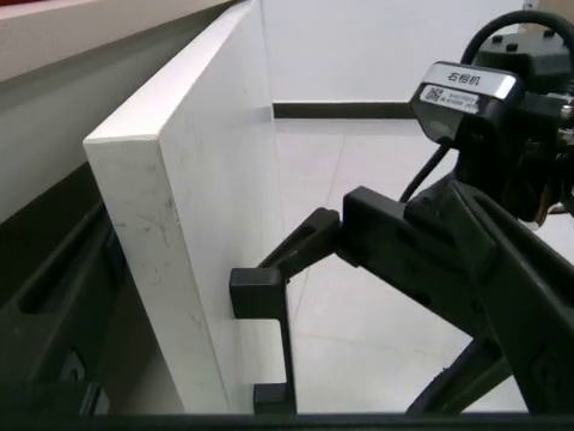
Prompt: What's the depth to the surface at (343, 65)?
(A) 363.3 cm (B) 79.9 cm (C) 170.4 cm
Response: C

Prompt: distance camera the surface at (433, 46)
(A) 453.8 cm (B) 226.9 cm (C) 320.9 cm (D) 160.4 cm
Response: D

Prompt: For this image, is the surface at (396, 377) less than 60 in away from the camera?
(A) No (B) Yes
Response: B

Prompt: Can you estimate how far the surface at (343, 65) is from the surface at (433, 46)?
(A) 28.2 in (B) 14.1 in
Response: B

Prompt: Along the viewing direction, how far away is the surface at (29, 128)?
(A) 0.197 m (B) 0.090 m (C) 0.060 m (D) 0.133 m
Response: A

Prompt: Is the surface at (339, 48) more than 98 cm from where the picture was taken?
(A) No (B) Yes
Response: B

